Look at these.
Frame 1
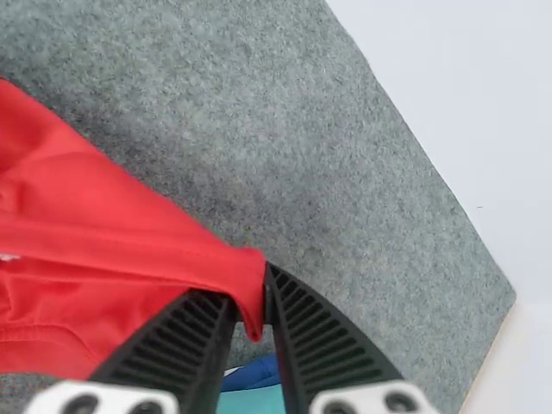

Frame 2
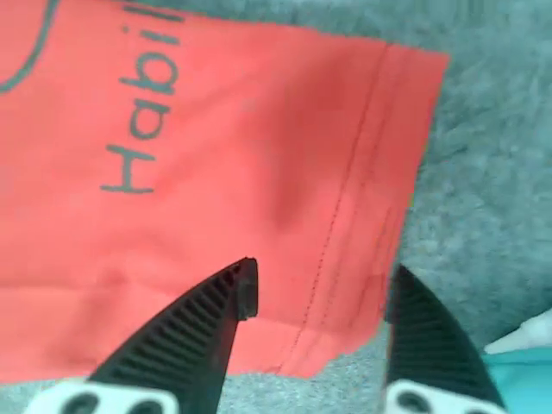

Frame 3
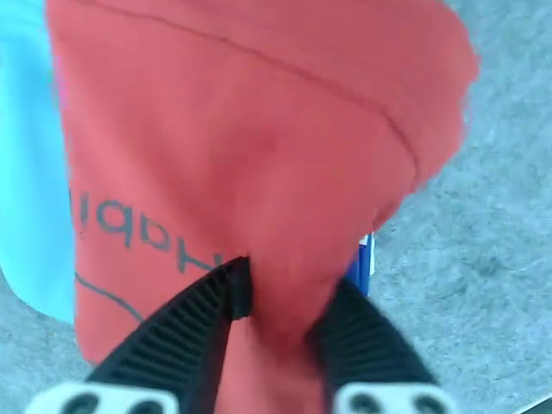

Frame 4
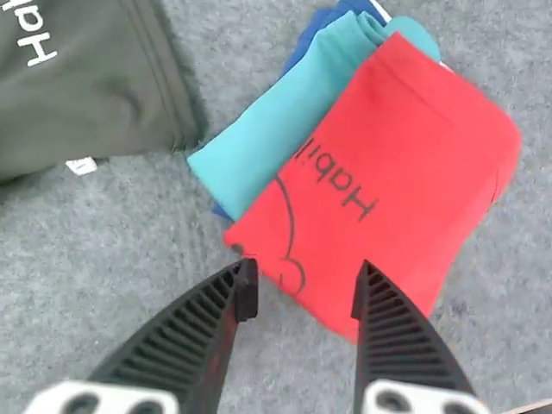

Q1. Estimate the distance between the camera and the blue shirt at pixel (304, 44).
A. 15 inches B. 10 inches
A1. B. 10 inches

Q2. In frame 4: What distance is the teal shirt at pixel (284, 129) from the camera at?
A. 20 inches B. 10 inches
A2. B. 10 inches

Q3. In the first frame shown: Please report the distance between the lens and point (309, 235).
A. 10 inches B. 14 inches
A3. B. 14 inches

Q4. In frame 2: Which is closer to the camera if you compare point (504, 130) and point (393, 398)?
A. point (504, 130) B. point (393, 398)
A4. B. point (393, 398)

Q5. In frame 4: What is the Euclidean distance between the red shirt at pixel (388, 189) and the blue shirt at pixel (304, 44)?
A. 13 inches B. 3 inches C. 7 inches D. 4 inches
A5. D. 4 inches

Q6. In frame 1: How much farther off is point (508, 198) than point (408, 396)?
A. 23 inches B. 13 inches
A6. B. 13 inches

